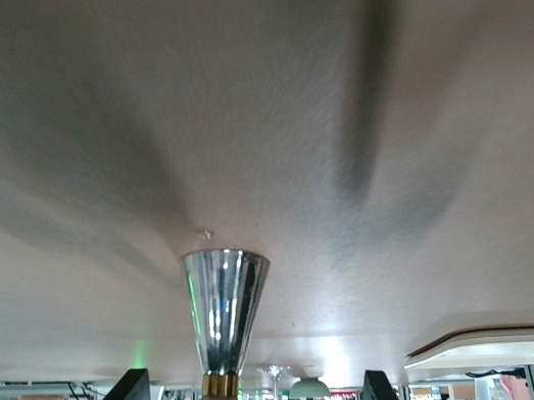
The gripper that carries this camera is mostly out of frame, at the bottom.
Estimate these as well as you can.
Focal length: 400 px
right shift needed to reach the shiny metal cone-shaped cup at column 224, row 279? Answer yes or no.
no
